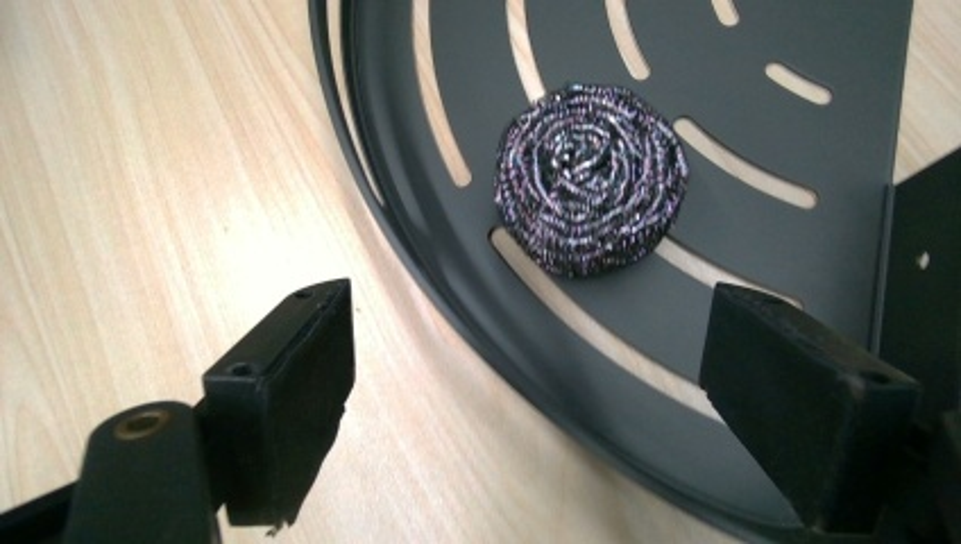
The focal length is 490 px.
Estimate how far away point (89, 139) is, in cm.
21.6
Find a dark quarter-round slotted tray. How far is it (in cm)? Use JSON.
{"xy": [819, 35], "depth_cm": 18.1}
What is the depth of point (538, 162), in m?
0.145
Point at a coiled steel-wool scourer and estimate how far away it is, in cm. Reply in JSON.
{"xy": [590, 180], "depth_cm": 14.1}
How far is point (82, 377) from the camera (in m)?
0.193
